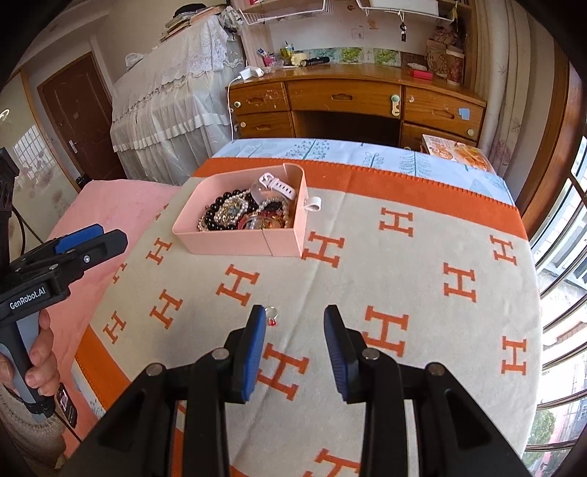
Estimate the camera's range to the surface at (265, 412). Report lengths in m.
0.170 m
Locate any blanket with one point.
(422, 264)
How far apart are the surface at (130, 345) and the pink tray at (235, 242) in real space, point to point in m?
0.212 m
